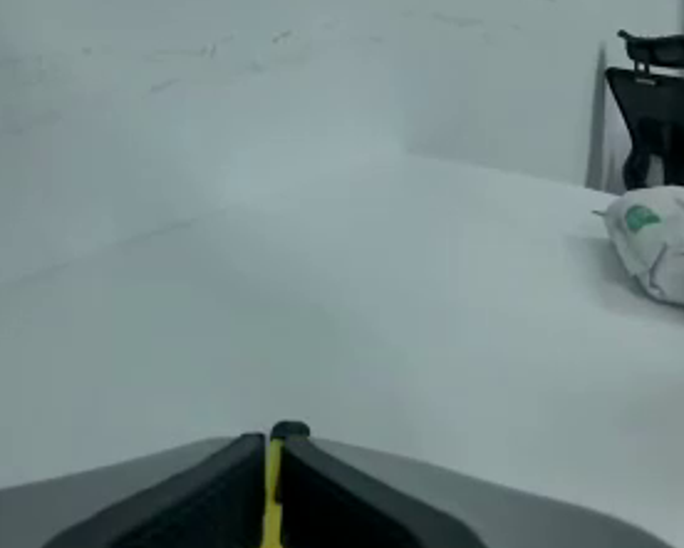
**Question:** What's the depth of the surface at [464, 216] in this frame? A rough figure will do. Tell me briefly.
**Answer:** I'd estimate 37 centimetres.

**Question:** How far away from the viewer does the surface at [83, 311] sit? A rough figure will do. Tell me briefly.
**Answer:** 24 centimetres or so.

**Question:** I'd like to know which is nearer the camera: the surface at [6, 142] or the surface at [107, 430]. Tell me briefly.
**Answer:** It's the surface at [107, 430].

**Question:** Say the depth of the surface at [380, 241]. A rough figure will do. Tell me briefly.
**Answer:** 33 centimetres.

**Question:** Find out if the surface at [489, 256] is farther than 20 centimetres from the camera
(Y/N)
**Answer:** Y

